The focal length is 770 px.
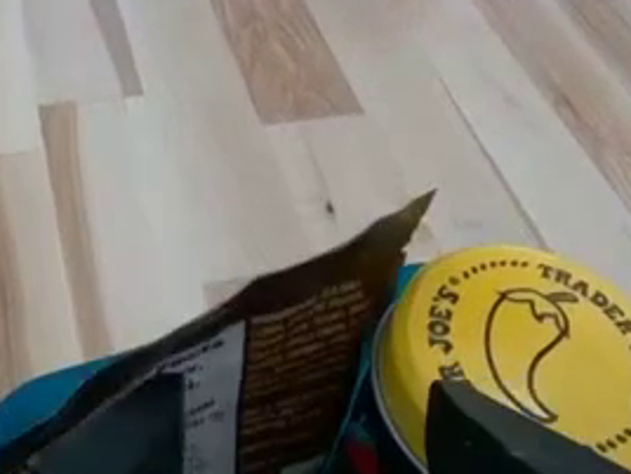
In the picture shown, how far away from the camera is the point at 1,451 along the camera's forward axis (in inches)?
5.50

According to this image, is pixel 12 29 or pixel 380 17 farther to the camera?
pixel 380 17

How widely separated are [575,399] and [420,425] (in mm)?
23

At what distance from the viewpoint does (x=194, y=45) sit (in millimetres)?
344

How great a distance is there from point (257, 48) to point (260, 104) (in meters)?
0.039

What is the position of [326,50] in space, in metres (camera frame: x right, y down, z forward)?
(0.004, -0.085, 0.357)

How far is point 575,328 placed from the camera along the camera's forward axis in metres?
0.129

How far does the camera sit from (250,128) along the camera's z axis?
1.032ft

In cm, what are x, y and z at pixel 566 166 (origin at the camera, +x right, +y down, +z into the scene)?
(10.3, -2.9, 33.3)

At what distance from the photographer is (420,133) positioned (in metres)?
0.331

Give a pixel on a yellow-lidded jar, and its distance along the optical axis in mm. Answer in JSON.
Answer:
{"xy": [533, 357], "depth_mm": 122}

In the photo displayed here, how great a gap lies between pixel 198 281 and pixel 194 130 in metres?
0.076

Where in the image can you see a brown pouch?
(286, 357)

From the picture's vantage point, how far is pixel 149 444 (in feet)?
0.265

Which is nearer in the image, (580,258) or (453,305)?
(453,305)

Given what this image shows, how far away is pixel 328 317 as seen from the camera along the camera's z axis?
0.126 metres

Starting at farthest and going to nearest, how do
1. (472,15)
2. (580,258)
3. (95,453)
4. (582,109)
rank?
(472,15)
(582,109)
(580,258)
(95,453)

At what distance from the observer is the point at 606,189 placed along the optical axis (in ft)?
1.073
